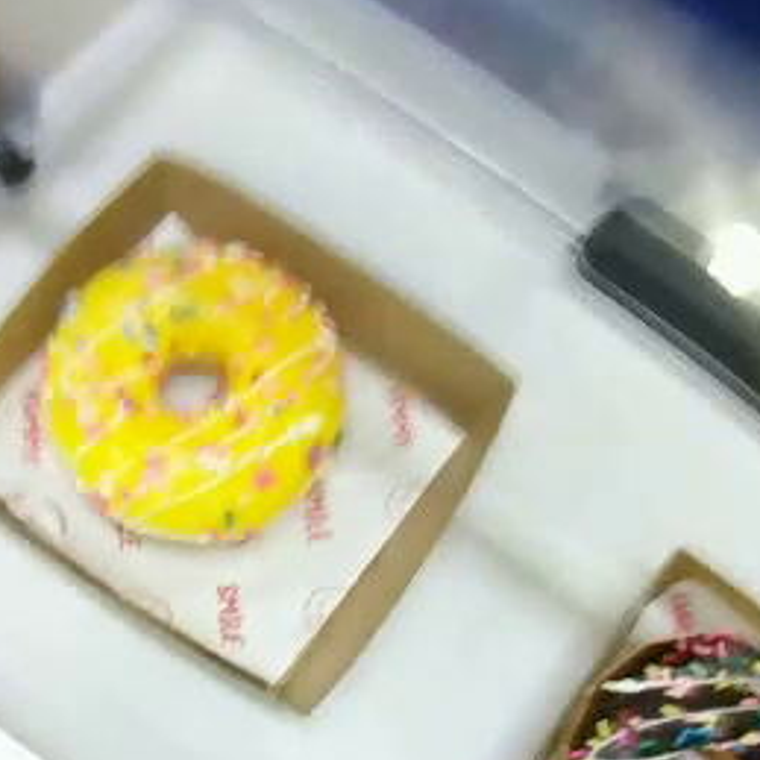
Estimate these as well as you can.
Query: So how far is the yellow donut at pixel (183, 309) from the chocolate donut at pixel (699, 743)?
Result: 208 mm
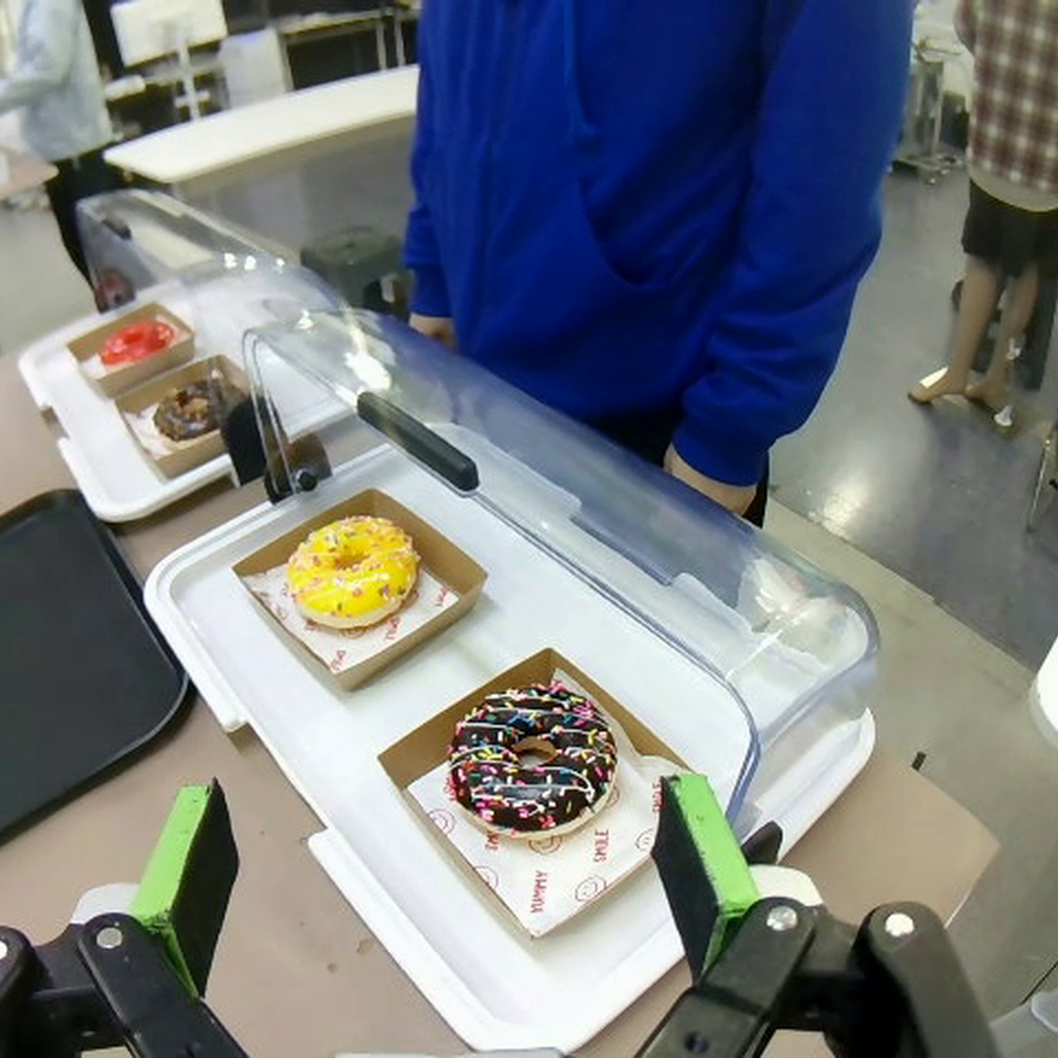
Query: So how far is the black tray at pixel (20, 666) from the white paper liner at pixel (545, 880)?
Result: 429 mm
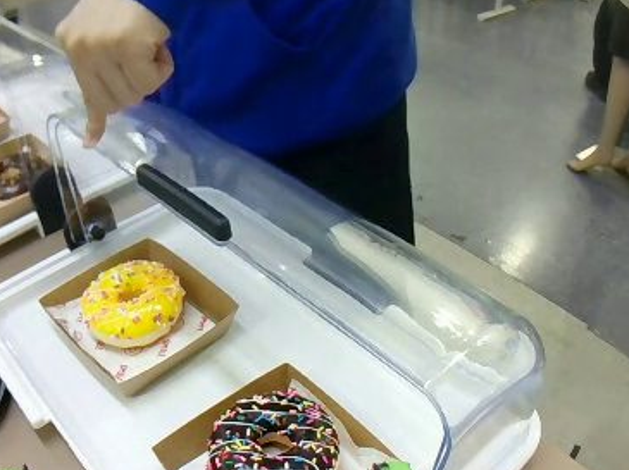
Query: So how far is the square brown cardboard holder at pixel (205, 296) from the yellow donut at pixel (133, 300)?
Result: 66 mm
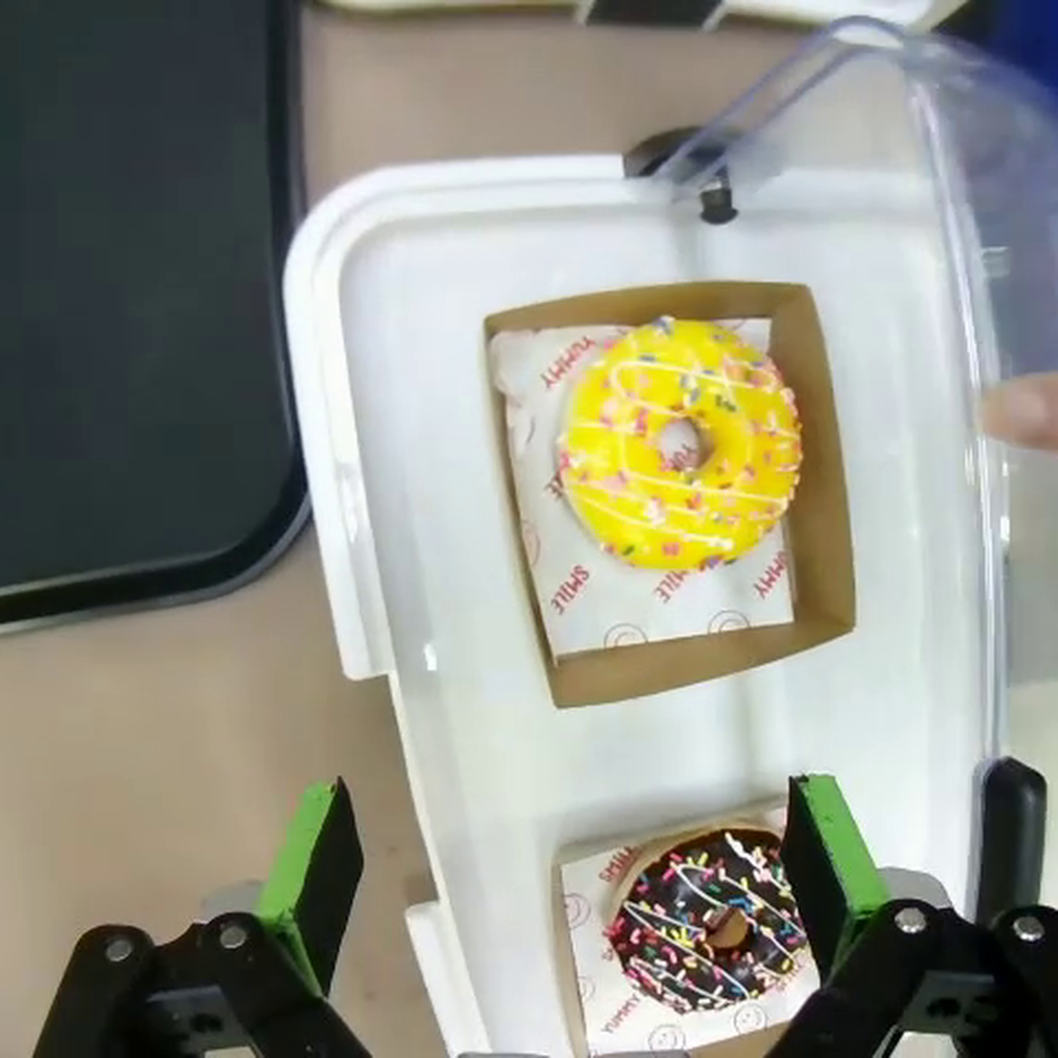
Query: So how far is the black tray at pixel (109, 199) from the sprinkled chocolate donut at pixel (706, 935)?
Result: 388 mm
